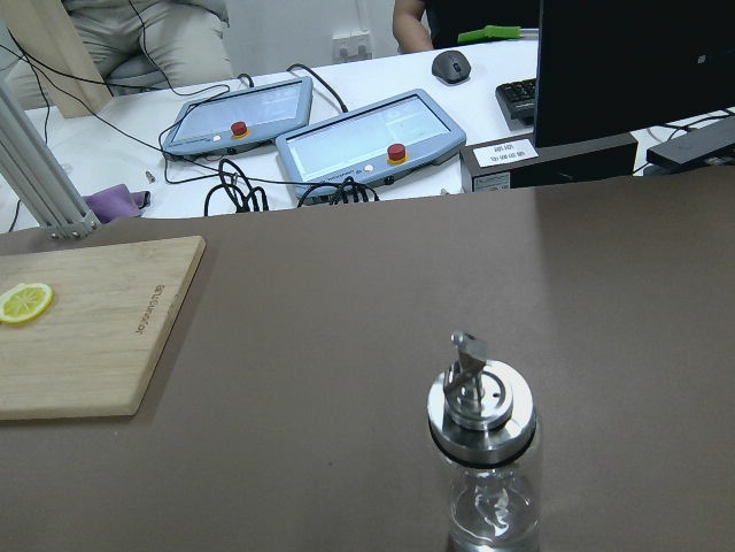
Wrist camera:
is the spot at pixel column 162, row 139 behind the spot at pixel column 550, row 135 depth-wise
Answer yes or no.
Yes.

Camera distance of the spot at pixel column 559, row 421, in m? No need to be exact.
Approx. 0.41 metres.

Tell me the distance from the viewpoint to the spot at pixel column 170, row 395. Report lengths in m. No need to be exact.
Approx. 0.50 metres.

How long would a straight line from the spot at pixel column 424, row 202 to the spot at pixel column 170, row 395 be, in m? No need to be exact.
Approx. 0.35 metres.

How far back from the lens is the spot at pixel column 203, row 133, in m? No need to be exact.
Approx. 1.05 metres.

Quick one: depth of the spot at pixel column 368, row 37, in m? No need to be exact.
Approx. 2.37 metres.

